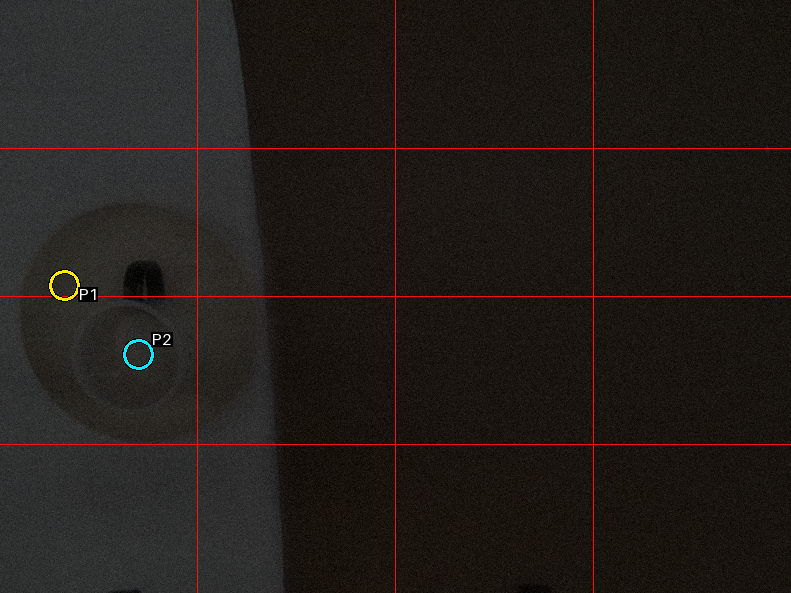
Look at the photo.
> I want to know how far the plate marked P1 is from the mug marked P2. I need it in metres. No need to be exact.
0.09
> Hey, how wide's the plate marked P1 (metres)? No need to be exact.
0.22
